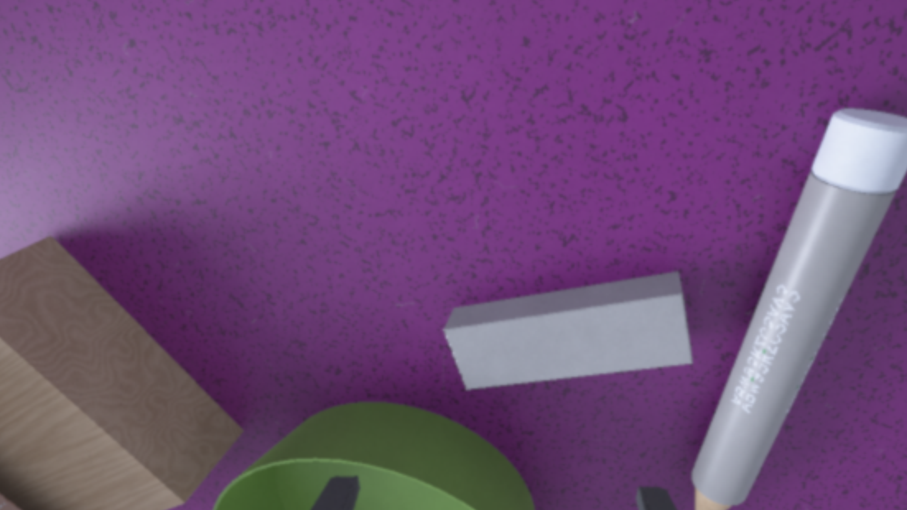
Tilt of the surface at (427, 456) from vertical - 12°
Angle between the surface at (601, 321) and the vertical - 90°
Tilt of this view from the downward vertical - 30°
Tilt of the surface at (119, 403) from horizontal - 90°
